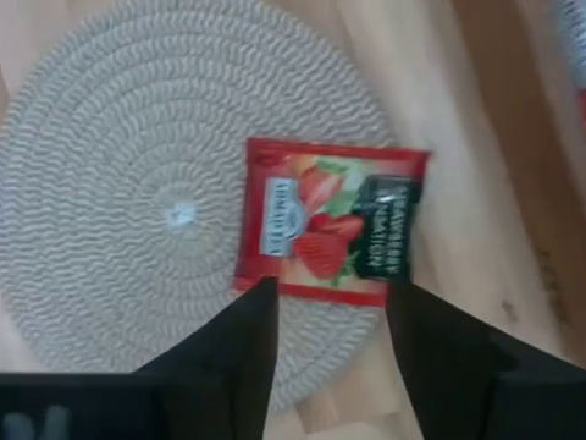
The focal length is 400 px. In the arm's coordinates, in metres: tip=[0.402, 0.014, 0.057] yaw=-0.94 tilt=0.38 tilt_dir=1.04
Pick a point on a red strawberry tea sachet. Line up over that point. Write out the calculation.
Red strawberry tea sachet: at (331, 193)
Where the gripper would land: (342, 266)
Gap right in the image ≈ -0.005 m
Gap up in the image ≈ 0.029 m
Image right, in the arm's axes = (cos(yaw), sin(yaw)) = (cos(-0.94), sin(-0.94)) = (0.590, -0.808)
Image up, in the arm's axes = (-sin(yaw), cos(yaw)) = (0.808, 0.590)
Move = gap right * image right + gap up * image up = -0.005 * (0.590, -0.808) + 0.029 * (0.808, 0.590) = (0.020, 0.021) m
Target = tip + move = (0.402, 0.014) + (0.020, 0.021) = (0.422, 0.035) m
Length of the move = sqrt(0.020^2 + 0.021^2) = 0.029 m
Lined up before moving (within 0.02 m)? 0.029 >= 0.02, so no
